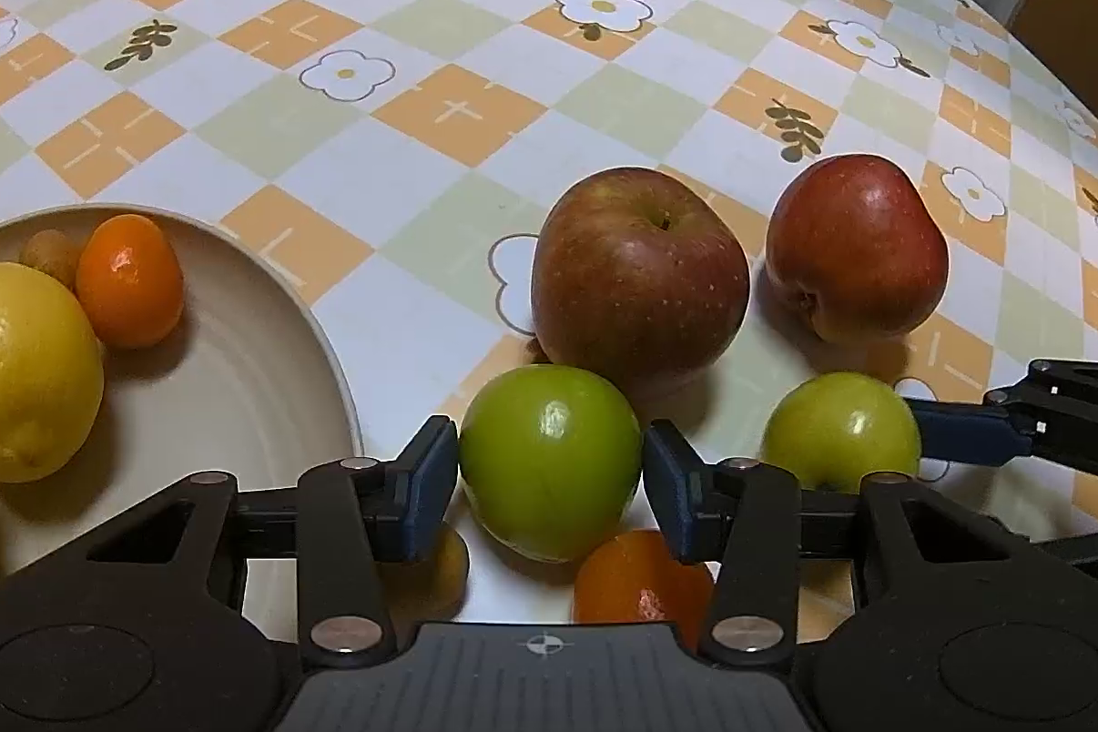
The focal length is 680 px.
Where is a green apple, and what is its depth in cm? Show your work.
Pixel: (552, 436)
Edge pixels: (549, 364), (549, 561)
Apparent size = 561 - 364 = 197 px
Physical size ≈ 4.5 cm
Depth = focal length · physical size / apparent size = 680 · 4.5 / 197 = 15.5 cm
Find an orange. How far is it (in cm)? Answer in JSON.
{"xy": [127, 276], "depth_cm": 16.7}
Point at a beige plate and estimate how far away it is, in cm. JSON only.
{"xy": [249, 395], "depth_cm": 18.3}
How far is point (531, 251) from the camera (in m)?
0.242
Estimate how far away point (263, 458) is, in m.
0.172
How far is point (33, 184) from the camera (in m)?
0.227
